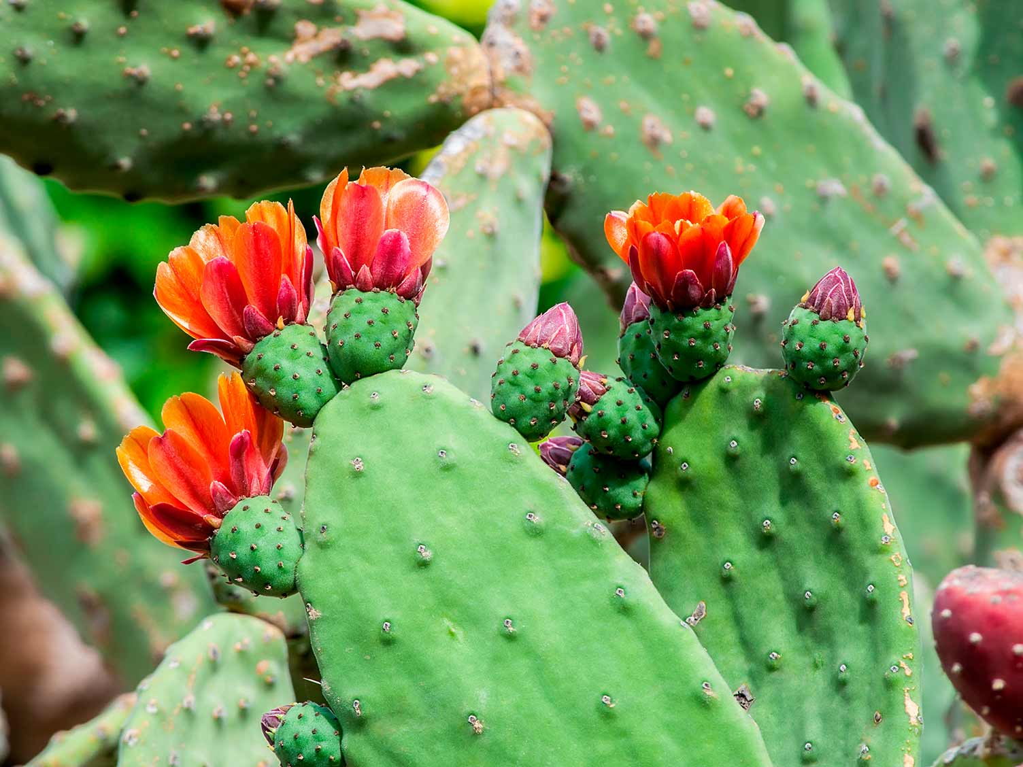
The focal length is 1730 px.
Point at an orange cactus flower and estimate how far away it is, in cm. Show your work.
Pixel: (203, 464)
Edges: (143, 519), (262, 408)
Size in pixels = sqrt((262 - 143)**2 + (519 - 408)**2) = 163 px
Real size ~ 5.8 cm
Depth = focal length * real size / size in pixels = 1730 * 5.8 / 163 = 61.6 cm
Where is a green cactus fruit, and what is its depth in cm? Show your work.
Pixel: (539, 373)
Edges: (519, 432), (566, 304)
Size in pixels = sqrt((566 - 519)**2 + (432 - 304)**2) = 136 px
Real size ~ 5.0 cm
Depth = focal length * real size / size in pixels = 1730 * 5.0 / 136 = 63.6 cm
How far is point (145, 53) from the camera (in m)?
0.860
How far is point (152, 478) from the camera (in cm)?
61.5
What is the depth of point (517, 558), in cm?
61.1
